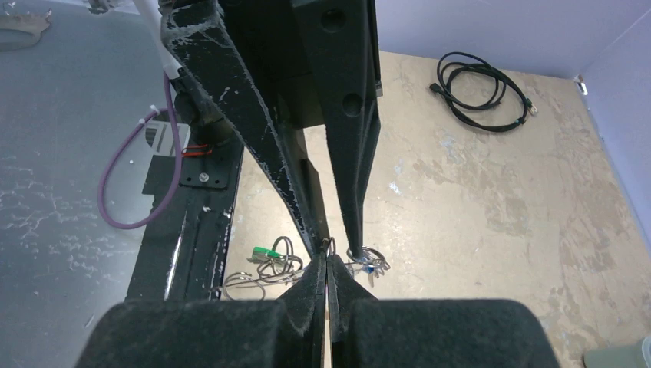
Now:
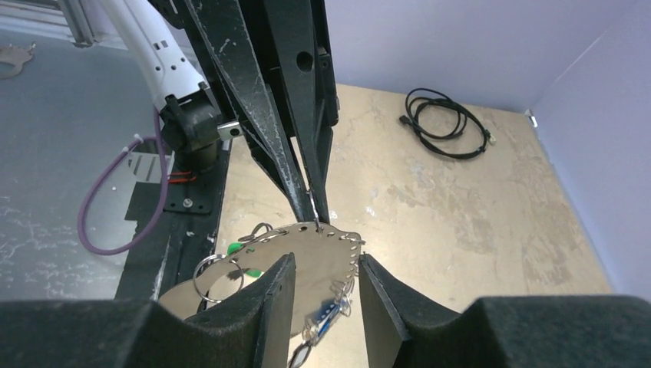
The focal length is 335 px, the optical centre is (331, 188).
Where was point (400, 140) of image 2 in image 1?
[429, 111]
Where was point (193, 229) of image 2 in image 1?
[210, 204]
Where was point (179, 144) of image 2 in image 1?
[191, 116]
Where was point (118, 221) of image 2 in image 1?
[136, 195]
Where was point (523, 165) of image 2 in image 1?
[568, 138]
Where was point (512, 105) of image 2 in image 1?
[559, 70]
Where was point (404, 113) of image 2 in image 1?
[435, 80]
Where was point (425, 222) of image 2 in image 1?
[453, 201]
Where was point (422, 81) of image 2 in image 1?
[457, 44]
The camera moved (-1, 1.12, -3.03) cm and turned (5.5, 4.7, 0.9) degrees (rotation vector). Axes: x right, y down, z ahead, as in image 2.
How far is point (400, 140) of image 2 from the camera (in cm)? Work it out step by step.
Same point in image 1: (429, 111)
Lens distortion: small
Corrected for the turn = (429, 111) rotated by (-5.5, -4.7, -0.9) degrees = (397, 144)
Disparity in y = 144 − 140 = 4 px, too small to triangulate
Estimated depth ≈ 69.5 cm
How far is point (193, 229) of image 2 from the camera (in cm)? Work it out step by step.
Same point in image 1: (210, 204)
Lens distortion: small
Corrected for the turn = (210, 204) rotated by (-5.5, -4.7, -0.9) degrees = (177, 240)
Disparity in x = 177 − 193 = -16 px
Pixels from centre = 177 − 331 = -154 px
Depth = (focal length × move right − pixels from centre × move ahead) ÷ disparity = (335 × (-1) − (-154) × (-3.03)) ÷ (-16) = (-335 − 466.62) ÷ (-16) = -801.62 ÷ (-16) = 50.1 cm
